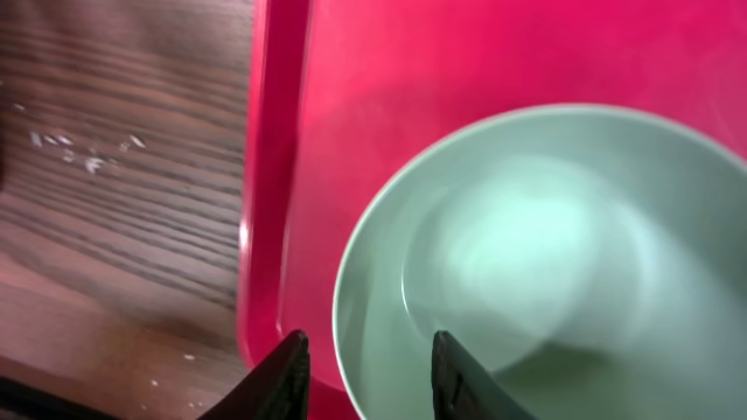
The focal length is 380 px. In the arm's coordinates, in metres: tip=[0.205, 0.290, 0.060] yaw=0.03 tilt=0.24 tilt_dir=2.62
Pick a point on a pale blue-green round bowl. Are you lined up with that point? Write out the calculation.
Pale blue-green round bowl: at (549, 257)
Going straight down, the gripper lands at: (402, 253)
Offset right in the image ≈ 0.056 m
Offset up in the image ≈ 0.000 m
Image right, in the arm's axes = (cos(yaw), sin(yaw)) = (cos(0.03), sin(0.03)) = (1.000, 0.030)
Image up, in the arm's axes = (-sin(yaw), cos(yaw)) = (-0.030, 1.000)
Move = offset right × image right + offset up × image up = 0.056 × (1.000, 0.030) + 0.000 × (-0.030, 1.000) = (0.056, 0.002) m
New position = tip + move = (0.205, 0.290) + (0.056, 0.002) = (0.261, 0.292) m
Distance to move = √(0.056² + 0.002²) = 0.056 m
Lined up (within 0.02 m)? 0.056 ≥ 0.02, so no
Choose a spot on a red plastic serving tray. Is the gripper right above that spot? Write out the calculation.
Red plastic serving tray: at (351, 70)
Going straight down, the gripper lands at: (402, 253)
Offset right in the image ≈ -0.022 m
Offset up in the image ≈ 0.069 m
Image right, in the arm's axes = (cos(yaw), sin(yaw)) = (cos(0.03), sin(0.03)) = (1.000, 0.030)
Image up, in the arm's axes = (-sin(yaw), cos(yaw)) = (-0.030, 1.000)
Move = offset right × image right + offset up × image up = -0.022 × (1.000, 0.030) + 0.069 × (-0.030, 1.000) = (-0.024, 0.068) m
New position = tip + move = (0.205, 0.290) + (-0.024, 0.068) = (0.181, 0.358) m
Distance to move = √((-0.024)² + 0.068²) = 0.072 m
Lined up (within 0.02 m)? 0.072 ≥ 0.02, so no
